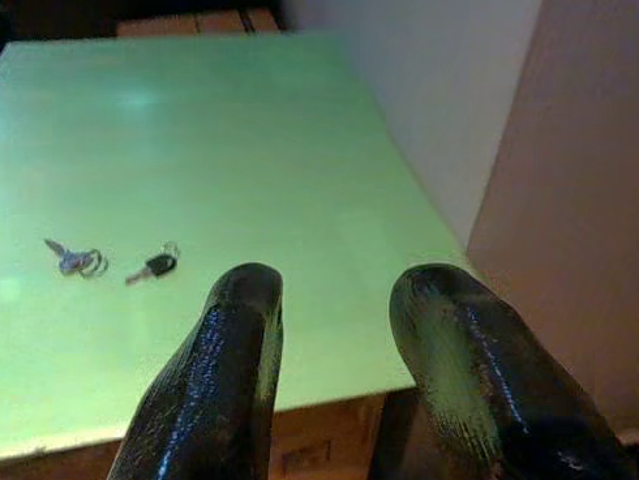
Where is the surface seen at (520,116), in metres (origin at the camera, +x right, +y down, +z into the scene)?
(0.136, -0.083, 0.364)

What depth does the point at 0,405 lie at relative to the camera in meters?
0.330

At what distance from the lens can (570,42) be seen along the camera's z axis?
0.330 meters

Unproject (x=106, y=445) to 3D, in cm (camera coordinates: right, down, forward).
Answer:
(-13.3, 12.8, 32.5)

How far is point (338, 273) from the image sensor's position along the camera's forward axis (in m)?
0.427

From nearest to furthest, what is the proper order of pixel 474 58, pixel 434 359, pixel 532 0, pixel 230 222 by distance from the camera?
pixel 434 359 < pixel 532 0 < pixel 474 58 < pixel 230 222

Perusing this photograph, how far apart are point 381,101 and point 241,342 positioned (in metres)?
0.562

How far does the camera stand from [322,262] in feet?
1.426

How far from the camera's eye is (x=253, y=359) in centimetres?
7.0

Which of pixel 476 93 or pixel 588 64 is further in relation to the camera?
pixel 476 93

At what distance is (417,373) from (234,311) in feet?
0.121

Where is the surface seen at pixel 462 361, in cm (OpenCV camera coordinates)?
(1.9, 1.7, 7.3)

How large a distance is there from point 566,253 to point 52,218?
0.455 meters

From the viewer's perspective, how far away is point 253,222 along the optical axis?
46.7cm

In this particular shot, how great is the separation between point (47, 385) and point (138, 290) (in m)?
0.093

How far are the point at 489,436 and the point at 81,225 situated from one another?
45.2 centimetres

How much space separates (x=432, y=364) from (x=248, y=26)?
1037 mm

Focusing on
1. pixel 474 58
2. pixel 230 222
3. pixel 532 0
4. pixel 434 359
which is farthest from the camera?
pixel 230 222

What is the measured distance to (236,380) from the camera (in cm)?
6.5

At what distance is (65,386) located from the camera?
34.2cm

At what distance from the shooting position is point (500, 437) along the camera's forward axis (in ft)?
0.203

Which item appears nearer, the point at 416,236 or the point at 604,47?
the point at 604,47

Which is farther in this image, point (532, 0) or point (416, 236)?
point (416, 236)
